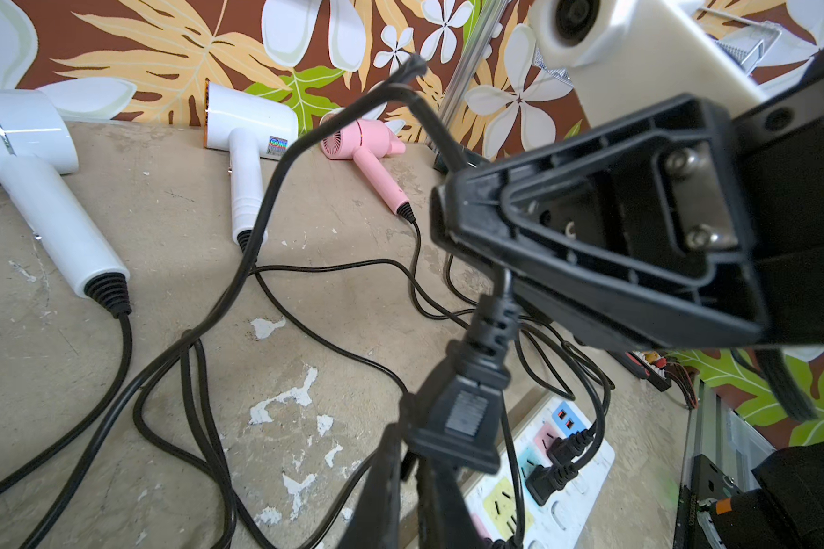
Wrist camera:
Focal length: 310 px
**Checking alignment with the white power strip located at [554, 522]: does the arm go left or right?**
right

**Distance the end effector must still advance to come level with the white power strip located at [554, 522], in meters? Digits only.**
0.072

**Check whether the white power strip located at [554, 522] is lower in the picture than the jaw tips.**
yes

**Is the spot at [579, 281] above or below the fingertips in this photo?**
above

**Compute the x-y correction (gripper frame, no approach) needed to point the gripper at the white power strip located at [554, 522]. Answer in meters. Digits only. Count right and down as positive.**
(0.112, 0.194)

